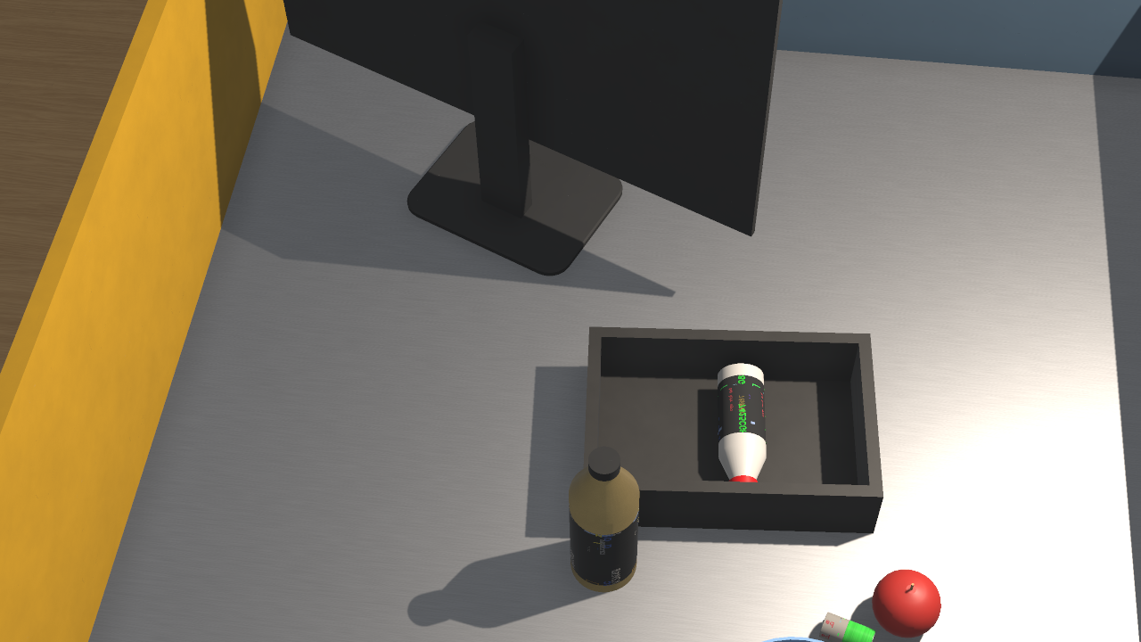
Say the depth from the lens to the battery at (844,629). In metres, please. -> Roughly 1.62 m.
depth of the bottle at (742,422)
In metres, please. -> It's 1.73 m away.
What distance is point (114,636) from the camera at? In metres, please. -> The depth is 1.65 m.
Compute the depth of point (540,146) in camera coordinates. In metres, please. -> Maybe 2.02 m.
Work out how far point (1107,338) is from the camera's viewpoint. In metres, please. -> Around 1.85 m.
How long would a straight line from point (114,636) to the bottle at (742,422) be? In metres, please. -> That's roughly 0.67 m.
